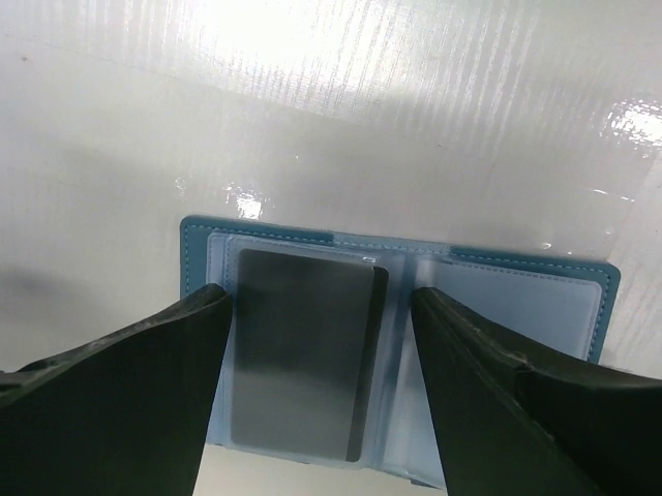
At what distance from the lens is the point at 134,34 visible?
0.137 m

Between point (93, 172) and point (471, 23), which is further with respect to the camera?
point (93, 172)

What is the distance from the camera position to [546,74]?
127 mm

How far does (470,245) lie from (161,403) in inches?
4.31

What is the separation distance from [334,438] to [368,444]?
0.015m

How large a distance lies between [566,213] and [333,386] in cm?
10.8

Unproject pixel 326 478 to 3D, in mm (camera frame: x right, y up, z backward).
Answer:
(-1, -107, -184)

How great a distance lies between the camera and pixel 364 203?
5.71 inches

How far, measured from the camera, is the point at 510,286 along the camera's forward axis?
0.483 feet

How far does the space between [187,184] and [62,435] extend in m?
0.105

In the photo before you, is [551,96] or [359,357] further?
[359,357]

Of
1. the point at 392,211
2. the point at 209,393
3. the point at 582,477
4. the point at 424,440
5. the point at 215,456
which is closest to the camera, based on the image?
the point at 582,477

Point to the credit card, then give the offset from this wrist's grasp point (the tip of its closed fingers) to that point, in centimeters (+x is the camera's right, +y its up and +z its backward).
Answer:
[302,357], offset (-0.8, -2.6, -1.2)

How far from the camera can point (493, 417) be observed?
7.9 centimetres

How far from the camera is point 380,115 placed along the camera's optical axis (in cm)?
13.6

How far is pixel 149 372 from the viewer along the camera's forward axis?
0.083 meters

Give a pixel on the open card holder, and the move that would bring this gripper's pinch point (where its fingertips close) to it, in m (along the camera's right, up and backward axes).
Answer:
(517, 300), offset (0.072, -0.002, 0.001)

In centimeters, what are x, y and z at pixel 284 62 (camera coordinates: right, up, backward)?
(-1.4, 6.1, -13.4)

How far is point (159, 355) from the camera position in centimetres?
8.8
